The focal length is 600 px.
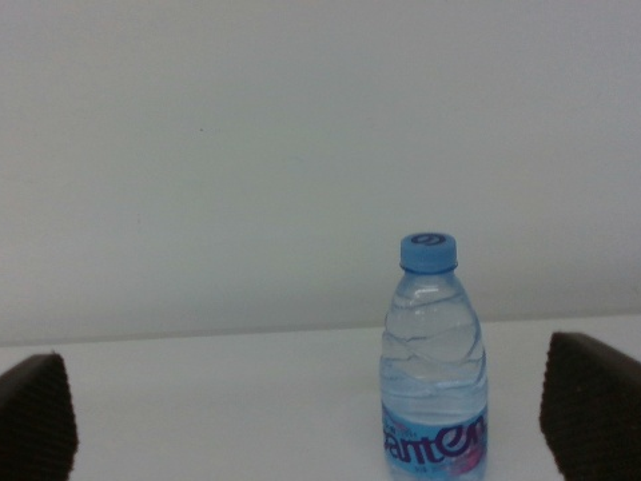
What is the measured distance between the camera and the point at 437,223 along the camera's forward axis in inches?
24.78

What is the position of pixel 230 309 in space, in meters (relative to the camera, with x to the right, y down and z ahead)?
(-0.099, 0.076, 0.657)

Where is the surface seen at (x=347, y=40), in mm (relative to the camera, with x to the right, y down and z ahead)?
(25, -186, 568)

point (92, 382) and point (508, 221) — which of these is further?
point (508, 221)

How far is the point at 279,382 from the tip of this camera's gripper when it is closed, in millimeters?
416

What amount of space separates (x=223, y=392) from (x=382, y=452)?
0.15m

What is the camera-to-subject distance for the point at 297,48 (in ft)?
1.87

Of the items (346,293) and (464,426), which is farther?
(346,293)

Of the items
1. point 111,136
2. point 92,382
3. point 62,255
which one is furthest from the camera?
point 62,255

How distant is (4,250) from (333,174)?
1.183 ft

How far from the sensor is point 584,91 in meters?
0.59

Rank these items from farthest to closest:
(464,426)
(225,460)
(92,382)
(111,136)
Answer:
1. (111,136)
2. (92,382)
3. (225,460)
4. (464,426)

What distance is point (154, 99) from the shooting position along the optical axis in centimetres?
58.2

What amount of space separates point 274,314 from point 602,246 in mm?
346

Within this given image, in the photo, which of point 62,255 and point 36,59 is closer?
point 36,59

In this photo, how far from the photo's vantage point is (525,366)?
20.80 inches

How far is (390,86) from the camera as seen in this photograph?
1.911 ft

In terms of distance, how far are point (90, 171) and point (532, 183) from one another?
44.5 centimetres

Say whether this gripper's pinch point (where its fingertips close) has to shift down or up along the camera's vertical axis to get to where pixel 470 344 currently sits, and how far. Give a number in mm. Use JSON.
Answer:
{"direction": "down", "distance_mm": 26}

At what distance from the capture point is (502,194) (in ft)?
2.03

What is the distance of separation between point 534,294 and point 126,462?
442 millimetres

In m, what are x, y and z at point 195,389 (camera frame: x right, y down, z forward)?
(-0.108, 0.129, 0.517)

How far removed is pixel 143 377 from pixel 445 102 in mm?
383

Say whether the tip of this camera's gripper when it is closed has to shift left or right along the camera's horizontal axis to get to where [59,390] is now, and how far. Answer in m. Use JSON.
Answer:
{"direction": "left", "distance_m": 0.049}

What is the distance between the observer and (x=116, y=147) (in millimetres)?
597

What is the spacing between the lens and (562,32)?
56.9cm

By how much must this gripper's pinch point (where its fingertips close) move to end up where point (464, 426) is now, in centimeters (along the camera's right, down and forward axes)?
(8.3, 7.5, 23.7)
